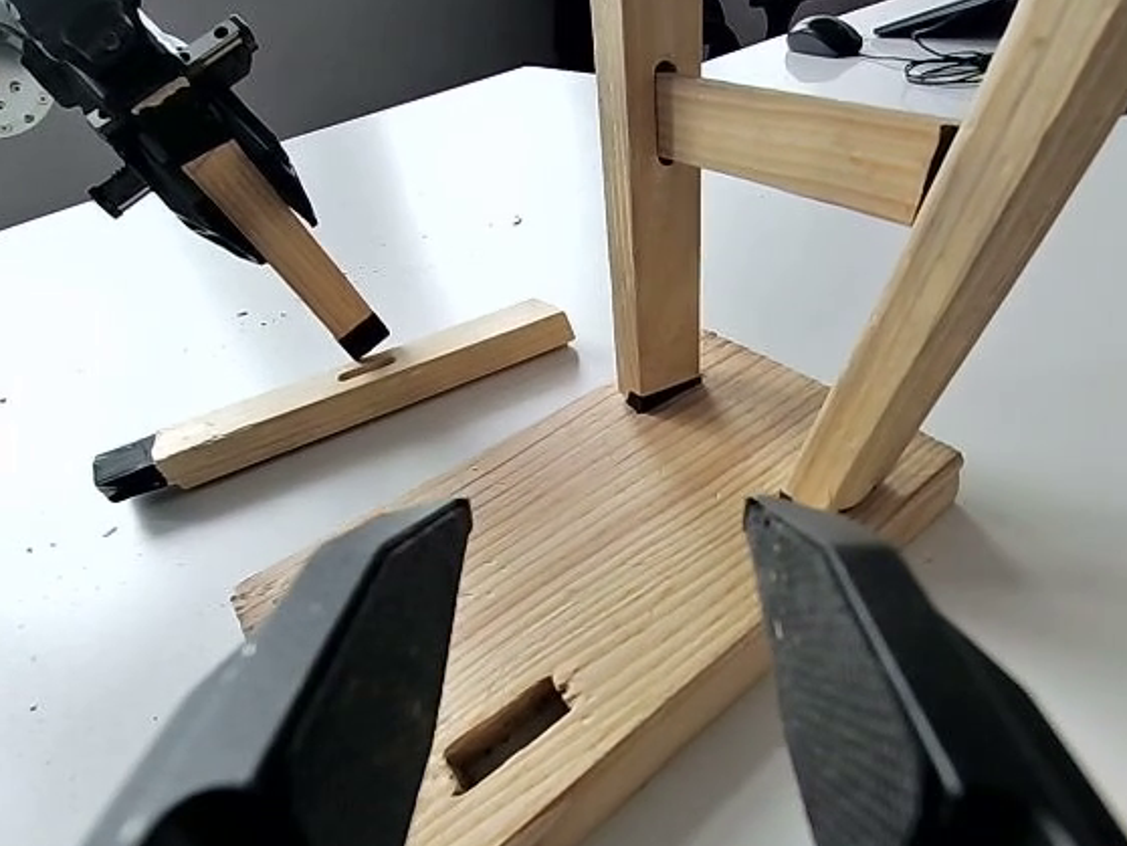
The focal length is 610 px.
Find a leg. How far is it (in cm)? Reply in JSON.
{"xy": [1091, 27], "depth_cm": 10.7}
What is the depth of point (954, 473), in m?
0.220
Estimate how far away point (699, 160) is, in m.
0.197
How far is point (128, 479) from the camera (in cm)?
27.3
